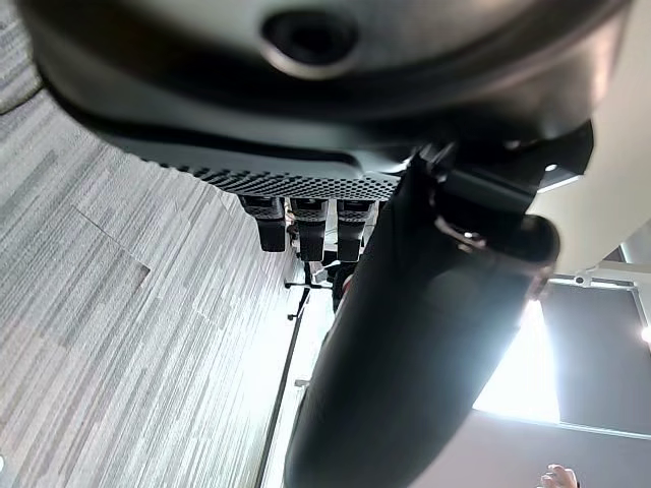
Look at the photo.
Estimate depth: the spot at column 86, row 383.
[A] 244 centimetres
[B] 169 centimetres
[C] 116 centimetres
[D] 80 centimetres
[D] 80 centimetres
Report the depth value at the spot at column 379, row 254.
[A] 4 centimetres
[B] 7 centimetres
[C] 12 centimetres
[D] 2 centimetres
[B] 7 centimetres
Who is nearer to the camera, the spot at column 23, row 93 or the spot at column 385, row 327?
[A] the spot at column 23, row 93
[B] the spot at column 385, row 327
[B] the spot at column 385, row 327
I wonder if the spot at column 127, row 424 is further away from the camera than the spot at column 23, row 102.
[A] Yes
[B] No
[A] Yes
